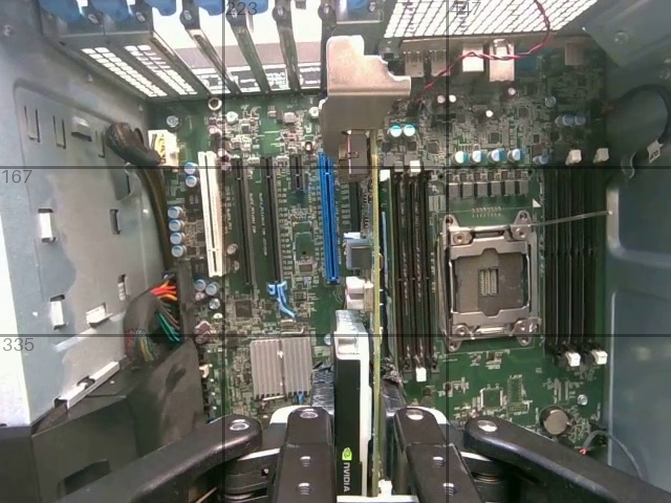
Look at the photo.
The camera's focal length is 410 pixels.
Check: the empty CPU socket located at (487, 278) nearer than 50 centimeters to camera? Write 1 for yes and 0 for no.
1
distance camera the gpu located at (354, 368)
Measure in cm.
Around 12.5 centimeters
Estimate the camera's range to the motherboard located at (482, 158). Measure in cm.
Around 29.8 centimeters
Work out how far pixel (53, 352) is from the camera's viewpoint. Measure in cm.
Around 17.6 centimeters
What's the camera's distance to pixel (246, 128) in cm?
Around 29.1 centimeters
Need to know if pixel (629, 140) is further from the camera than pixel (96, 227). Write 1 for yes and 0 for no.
1
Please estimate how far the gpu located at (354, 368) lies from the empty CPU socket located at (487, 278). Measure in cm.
Around 21.1 centimeters
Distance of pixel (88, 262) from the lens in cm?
Around 20.7 centimeters
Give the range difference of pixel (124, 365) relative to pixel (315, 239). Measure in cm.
Around -7.4 centimeters
